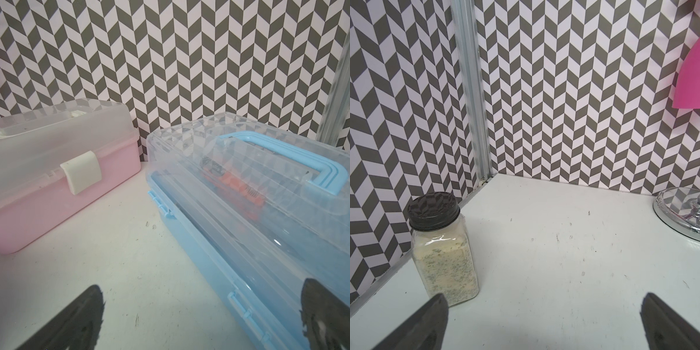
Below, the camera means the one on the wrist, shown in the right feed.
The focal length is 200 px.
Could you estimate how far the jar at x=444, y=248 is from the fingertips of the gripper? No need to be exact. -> Roughly 12 centimetres
